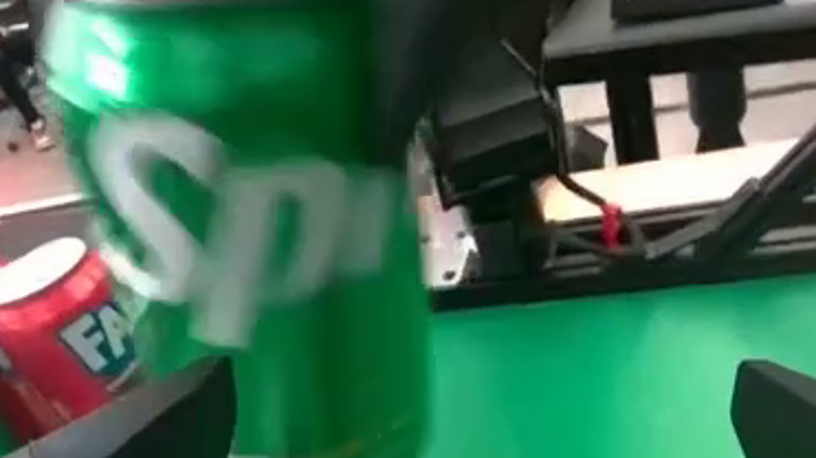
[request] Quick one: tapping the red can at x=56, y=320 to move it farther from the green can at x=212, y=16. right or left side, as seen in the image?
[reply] right
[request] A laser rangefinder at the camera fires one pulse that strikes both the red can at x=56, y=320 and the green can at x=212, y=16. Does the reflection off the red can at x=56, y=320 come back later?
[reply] yes
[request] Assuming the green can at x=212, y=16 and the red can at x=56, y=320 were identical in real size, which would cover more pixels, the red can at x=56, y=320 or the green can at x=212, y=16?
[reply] the green can
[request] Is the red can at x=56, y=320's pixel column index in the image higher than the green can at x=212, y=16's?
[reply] no
